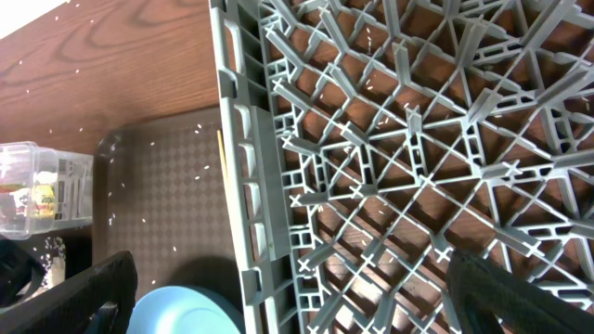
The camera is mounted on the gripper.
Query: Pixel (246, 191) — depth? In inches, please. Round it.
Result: 12 in
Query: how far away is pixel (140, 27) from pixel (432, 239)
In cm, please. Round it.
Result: 51 cm
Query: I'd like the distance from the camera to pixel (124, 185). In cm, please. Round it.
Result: 46 cm
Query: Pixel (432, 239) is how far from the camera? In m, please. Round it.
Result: 0.28 m
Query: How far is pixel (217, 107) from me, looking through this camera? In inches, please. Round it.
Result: 16 in
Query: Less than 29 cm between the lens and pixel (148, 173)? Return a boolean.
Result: False
